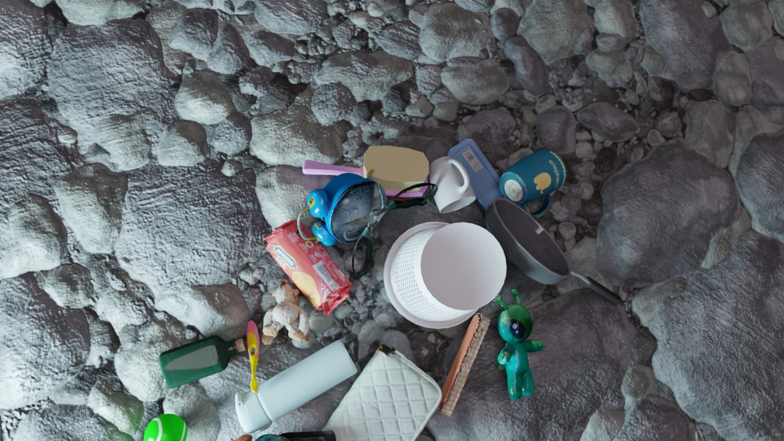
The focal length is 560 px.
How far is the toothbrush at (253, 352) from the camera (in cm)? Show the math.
Edge pixels: (251, 320), (256, 391)
True size across the line of sight ~ 11.9 cm
Size in the image = sqrt((256 - 251)**2 + (391 - 320)**2) = 71 px
Distance = focal length * true size / size in the image = 560 * 11.9 / 71 = 93.9 cm
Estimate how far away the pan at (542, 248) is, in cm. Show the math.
Edge pixels: (500, 197), (616, 304)
True size across the line of sight ~ 27.8 cm
Size in the image = sqrt((616 - 500)**2 + (304 - 197)**2) = 158 px
Distance = focal length * true size / size in the image = 560 * 27.8 / 158 = 98.5 cm
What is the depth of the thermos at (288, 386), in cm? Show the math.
Edge pixels: (238, 418), (351, 358)
True size across the line of sight ~ 21.6 cm
Size in the image = sqrt((351 - 238)**2 + (418 - 358)**2) = 128 px
Distance = focal length * true size / size in the image = 560 * 21.6 / 128 = 94.5 cm
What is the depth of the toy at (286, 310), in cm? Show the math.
Edge pixels: (286, 282), (264, 344)
True size across the line of sight ~ 11.3 cm
Size in the image = sqrt((286 - 264)**2 + (344 - 282)**2) = 66 px
Distance = focal length * true size / size in the image = 560 * 11.3 / 66 = 95.9 cm
